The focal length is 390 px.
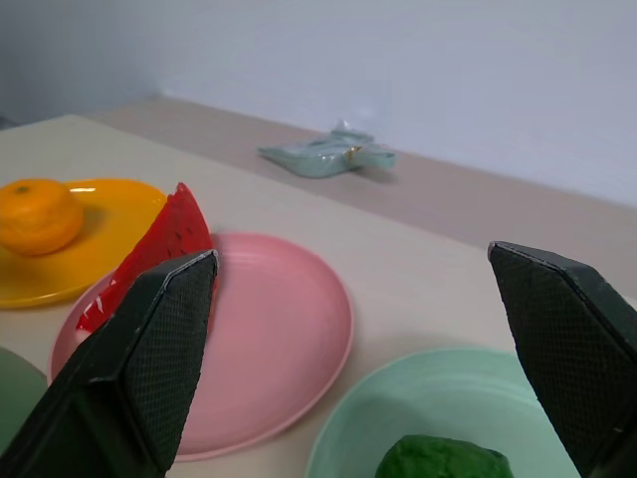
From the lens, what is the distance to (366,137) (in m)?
0.628

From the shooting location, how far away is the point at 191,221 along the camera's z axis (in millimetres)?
314

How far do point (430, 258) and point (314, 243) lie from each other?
4.28 inches

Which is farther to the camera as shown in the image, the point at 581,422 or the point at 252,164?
the point at 252,164

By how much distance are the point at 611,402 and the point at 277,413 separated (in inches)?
7.39

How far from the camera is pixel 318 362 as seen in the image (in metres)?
0.252

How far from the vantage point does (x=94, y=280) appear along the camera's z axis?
1.053ft

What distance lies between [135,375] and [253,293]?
258 mm

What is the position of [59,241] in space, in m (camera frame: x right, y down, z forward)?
(-0.231, 0.003, 0.355)

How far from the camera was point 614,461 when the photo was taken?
0.203ft

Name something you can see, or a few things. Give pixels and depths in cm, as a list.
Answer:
- round orange (37, 214): 34.1 cm

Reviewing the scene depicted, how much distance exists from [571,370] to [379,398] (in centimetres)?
17.2

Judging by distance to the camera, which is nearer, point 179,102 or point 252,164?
point 252,164

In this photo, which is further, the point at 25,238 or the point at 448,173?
the point at 448,173

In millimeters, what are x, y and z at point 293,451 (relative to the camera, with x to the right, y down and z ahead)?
(-11, 112, 205)

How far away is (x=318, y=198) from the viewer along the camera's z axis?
0.464 m

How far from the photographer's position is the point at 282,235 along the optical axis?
39.0 cm

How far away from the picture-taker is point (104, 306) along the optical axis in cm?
25.7
